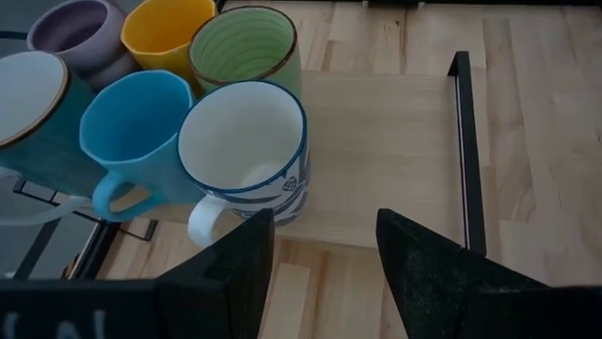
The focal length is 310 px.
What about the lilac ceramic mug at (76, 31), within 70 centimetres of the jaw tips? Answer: Yes.
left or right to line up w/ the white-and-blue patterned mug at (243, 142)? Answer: Left.
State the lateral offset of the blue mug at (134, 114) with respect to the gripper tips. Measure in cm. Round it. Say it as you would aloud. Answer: Left by fifteen centimetres.
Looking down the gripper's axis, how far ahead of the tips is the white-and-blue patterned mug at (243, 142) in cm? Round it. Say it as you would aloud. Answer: Twelve centimetres.
